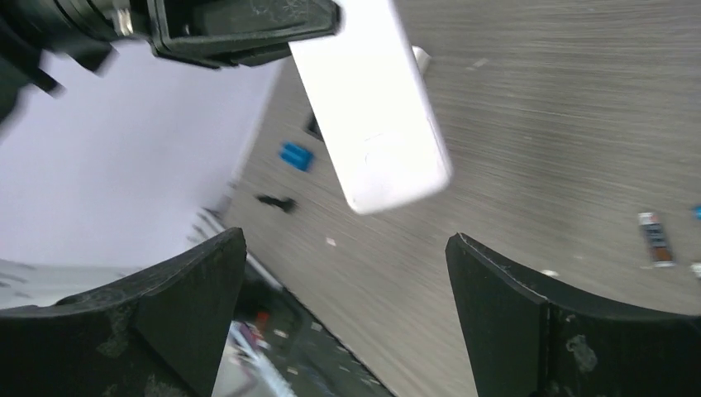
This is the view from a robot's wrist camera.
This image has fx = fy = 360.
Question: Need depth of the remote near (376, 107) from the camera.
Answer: In camera coordinates, the remote near (376, 107) has a depth of 164 mm.

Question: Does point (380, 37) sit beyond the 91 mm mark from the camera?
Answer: Yes

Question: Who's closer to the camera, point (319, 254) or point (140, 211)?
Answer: Between point (319, 254) and point (140, 211), the one that comes first in depth is point (319, 254).

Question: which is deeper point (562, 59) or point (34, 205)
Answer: Of point (562, 59) and point (34, 205), the one sitting further away is point (34, 205).

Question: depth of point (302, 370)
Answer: The distance between the lens and point (302, 370) is 484 mm.

